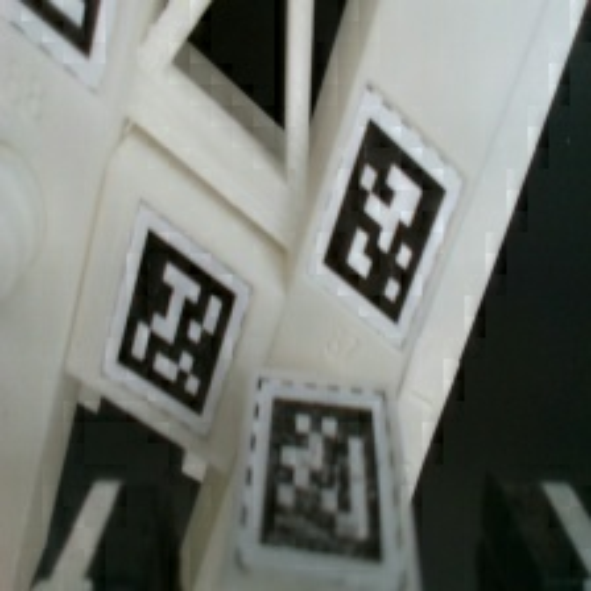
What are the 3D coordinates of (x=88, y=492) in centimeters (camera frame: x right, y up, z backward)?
(-11.0, -5.9, -21.8)

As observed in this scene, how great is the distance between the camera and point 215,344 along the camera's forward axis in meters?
0.10

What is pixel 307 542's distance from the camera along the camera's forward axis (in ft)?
0.23

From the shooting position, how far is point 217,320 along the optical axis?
0.10 metres

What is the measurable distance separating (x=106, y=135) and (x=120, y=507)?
42mm

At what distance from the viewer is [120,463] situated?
0.21 m

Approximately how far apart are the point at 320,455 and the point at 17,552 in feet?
0.27

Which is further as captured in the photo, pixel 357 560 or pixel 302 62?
pixel 302 62

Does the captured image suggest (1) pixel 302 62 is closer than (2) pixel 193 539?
Yes

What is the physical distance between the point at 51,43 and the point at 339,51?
0.06 meters

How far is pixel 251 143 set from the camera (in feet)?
0.33

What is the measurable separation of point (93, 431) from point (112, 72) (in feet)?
0.51

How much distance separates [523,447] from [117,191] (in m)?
0.22

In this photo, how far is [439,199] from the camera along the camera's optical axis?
0.10m

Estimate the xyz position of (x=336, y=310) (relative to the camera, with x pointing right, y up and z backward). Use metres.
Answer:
(0.009, -0.003, -0.100)

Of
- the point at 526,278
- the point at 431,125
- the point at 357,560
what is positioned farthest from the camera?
the point at 526,278

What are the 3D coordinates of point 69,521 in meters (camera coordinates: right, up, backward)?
(-0.121, -0.068, -0.221)

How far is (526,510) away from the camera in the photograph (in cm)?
7.9

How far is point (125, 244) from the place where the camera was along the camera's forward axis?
0.303ft

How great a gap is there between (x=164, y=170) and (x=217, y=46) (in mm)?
88

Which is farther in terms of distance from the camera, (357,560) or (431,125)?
(431,125)

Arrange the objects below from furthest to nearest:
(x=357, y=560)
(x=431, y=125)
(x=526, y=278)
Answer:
(x=526, y=278)
(x=431, y=125)
(x=357, y=560)

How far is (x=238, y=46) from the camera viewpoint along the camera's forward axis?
0.17 metres
